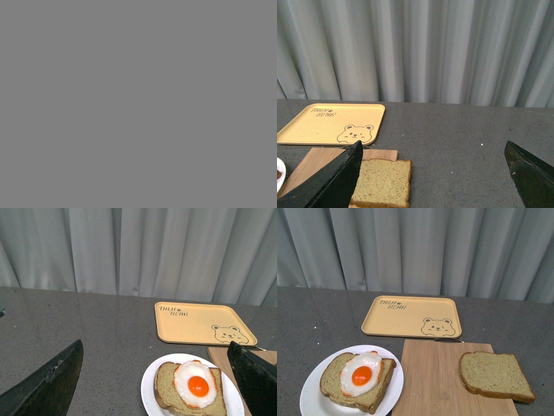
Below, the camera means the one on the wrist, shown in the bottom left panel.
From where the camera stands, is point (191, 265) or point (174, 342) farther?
point (191, 265)

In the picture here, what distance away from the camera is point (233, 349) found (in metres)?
0.09

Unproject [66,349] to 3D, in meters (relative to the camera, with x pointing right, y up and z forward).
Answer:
(-0.036, -0.018, 0.087)

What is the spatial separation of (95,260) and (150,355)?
42.4cm

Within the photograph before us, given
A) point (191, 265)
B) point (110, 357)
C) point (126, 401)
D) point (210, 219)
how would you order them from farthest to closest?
point (191, 265), point (210, 219), point (110, 357), point (126, 401)

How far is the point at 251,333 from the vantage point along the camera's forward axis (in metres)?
0.56

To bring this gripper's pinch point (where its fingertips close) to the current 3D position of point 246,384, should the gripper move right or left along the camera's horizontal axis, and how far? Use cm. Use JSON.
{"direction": "right", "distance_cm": 4.2}

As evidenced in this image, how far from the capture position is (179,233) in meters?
0.59

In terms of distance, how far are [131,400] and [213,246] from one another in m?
0.57

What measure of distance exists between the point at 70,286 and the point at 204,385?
65.3 cm

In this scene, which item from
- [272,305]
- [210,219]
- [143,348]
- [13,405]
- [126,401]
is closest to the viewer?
[13,405]

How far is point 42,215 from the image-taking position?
575 mm

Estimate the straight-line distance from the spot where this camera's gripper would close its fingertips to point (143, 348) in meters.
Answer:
0.39

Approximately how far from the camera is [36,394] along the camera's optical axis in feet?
0.20

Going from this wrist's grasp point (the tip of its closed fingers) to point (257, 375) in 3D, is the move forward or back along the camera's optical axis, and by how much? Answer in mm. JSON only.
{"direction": "back", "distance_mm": 25}

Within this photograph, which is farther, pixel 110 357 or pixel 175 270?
pixel 175 270

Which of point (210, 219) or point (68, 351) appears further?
point (210, 219)

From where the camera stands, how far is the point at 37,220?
22.84 inches

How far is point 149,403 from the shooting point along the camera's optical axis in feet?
1.07

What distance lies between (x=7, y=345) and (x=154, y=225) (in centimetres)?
58.0

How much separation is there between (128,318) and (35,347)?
11.58 inches

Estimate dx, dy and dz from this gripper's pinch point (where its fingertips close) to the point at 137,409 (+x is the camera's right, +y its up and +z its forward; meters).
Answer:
(-0.013, -0.171, 0.238)

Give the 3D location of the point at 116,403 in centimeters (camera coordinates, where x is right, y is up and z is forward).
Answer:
(-4.4, -18.0, 34.9)

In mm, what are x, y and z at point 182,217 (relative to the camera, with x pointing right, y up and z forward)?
(144, 317, 562)

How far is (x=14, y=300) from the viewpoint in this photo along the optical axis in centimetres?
66.8

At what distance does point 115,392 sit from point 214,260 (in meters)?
0.57

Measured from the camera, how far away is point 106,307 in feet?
2.18
